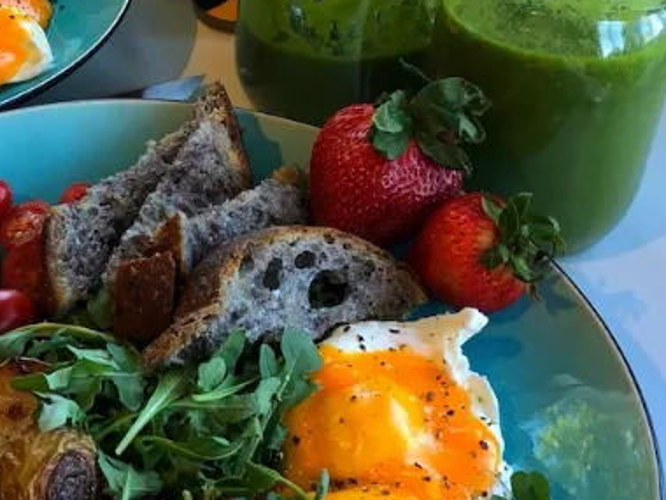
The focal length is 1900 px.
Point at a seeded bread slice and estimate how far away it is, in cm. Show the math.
Pixel: (283, 292)
Opposite edges: (142, 355), (405, 267)
Size in the image = √((405 − 142)² + (355 − 267)²) = 277 px
True size ≈ 8.3 cm
Depth = focal length × true size / size in the image = 1900 × 8.3 / 277 = 56.9 cm
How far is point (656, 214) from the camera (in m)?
0.67
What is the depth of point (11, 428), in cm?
53.2
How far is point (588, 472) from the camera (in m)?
0.54
